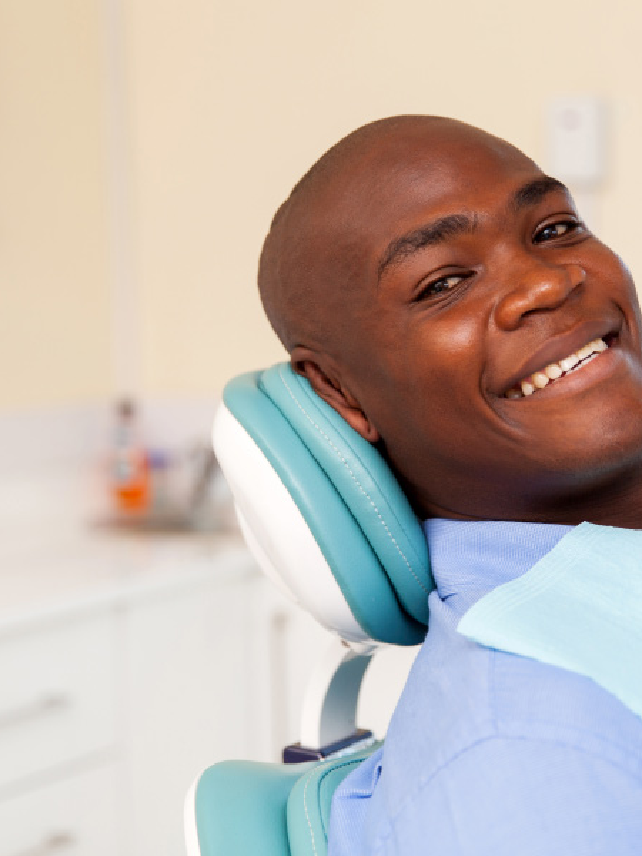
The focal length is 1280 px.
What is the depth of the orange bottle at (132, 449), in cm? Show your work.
Edge pixels: (126, 396), (132, 517)
Physical size: about 24.7 cm
Apparent size = sqrt((132 - 126)^2 + (517 - 396)^2) = 121 px
Depth = focal length * physical size / apparent size = 1280 * 24.7 / 121 = 261.3 cm
